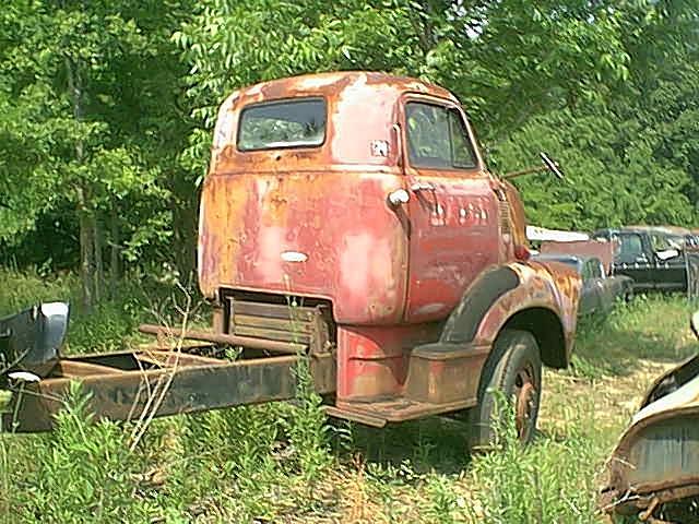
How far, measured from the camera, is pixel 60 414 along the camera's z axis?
4.63 meters

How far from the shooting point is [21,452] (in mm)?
5828

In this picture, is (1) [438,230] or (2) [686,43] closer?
(1) [438,230]

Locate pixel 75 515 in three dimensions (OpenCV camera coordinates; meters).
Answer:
(-1.06, 0.99, 4.16)

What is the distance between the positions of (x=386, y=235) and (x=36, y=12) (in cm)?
699

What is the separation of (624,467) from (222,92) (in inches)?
265

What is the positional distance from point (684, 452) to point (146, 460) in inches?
123

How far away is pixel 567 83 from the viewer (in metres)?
11.2

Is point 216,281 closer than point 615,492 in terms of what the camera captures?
No

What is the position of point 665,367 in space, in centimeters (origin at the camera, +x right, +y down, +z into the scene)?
(355, 118, 1198)

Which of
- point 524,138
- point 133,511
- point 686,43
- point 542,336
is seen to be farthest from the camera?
point 524,138

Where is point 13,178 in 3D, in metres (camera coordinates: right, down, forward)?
(-3.56, -0.89, 11.33)

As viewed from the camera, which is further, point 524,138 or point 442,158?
point 524,138

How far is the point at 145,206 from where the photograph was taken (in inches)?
579

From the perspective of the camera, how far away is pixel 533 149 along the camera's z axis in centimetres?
3056

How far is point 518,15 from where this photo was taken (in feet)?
34.5

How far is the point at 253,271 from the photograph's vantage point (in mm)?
6949

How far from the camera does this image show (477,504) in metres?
6.05

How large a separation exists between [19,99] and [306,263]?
6.17 metres

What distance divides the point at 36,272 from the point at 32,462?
13.5 meters

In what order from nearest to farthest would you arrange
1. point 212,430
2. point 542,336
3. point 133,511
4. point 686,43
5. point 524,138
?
point 133,511 < point 212,430 < point 542,336 < point 686,43 < point 524,138

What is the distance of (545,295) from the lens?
7.43 metres

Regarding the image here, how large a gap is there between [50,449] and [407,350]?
2.37 m
